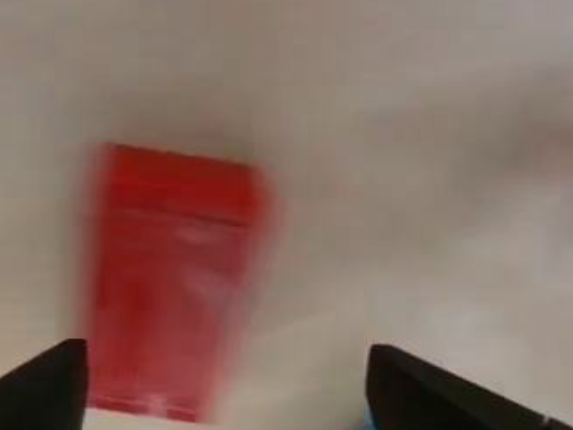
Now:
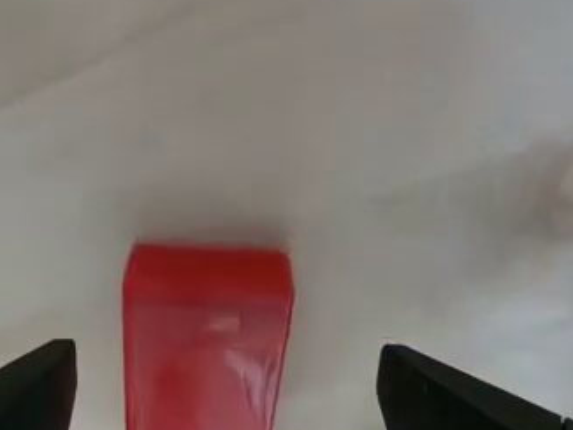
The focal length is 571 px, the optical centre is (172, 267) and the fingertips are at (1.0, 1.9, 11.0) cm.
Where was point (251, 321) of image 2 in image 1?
[221, 238]
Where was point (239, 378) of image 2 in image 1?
[204, 298]
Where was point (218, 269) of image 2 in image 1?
[191, 176]
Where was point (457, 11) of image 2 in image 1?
out of view
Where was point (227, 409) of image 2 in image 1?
[188, 331]
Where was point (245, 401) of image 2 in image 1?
[207, 322]
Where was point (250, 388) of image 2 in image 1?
[214, 309]
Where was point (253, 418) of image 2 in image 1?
[215, 341]
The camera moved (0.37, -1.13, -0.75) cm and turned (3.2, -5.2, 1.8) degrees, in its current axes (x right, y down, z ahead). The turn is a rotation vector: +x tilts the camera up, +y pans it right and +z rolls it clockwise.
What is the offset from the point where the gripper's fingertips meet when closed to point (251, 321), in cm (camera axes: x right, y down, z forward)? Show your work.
Same point in image 1: (221, 238)
Lens distortion: small
Without the rotation = (221, 238) rotated by (-3.2, 5.2, -1.8) degrees = (273, 267)
Disparity in y = 267 - 321 = -54 px
Pixels from centre = 267 - 267 = 0 px
Depth = (focal length * move down - pixels from centre * move ahead) / disparity = (571 * (-1.13) - 0 * (-0.75)) / (-54) = (-645.23 - 0) / (-54) = -645.23 / (-54) = 11.9 cm
Right of the camera = (x - centre x) * depth / focal length = (251 - 172) * 11.9 / 571 = 1.6 cm
Down from the camera = (y - centre y) * depth / focal length = (321 - 267) * 11.9 / 571 = 1.1 cm
Offset = (right, down, depth) - fingertips = (1.6, 1.1, 11.9) - (1.0, 1.9, 11.0) = (0.6, -0.8, 0.9) cm
Between the fingers? maybe
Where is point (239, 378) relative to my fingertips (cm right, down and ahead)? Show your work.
Same point in image 1: (204, 298)
Lens distortion: small
Without the rotation = (204, 298) rotated by (-3.2, 5.2, -1.8) degrees = (258, 329)
Disparity in y = 329 - 378 = -49 px
Pixels from centre = 329 - 267 = 62 px
Depth = (focal length * move down - pixels from centre * move ahead) / disparity = (571 * (-1.13) - 62 * (-0.75)) / (-49) = (-645.23 - (-46.5)) / (-49) = -598.73 / (-49) = 12.2 cm
Right of the camera = (x - centre x) * depth / focal length = (239 - 172) * 12.2 / 571 = 1.4 cm
Down from the camera = (y - centre y) * depth / focal length = (378 - 267) * 12.2 / 571 = 2.4 cm
Offset = (right, down, depth) - fingertips = (1.4, 2.4, 12.2) - (1.0, 1.9, 11.0) = (0.4, 0.5, 1.2) cm
Between the fingers? maybe
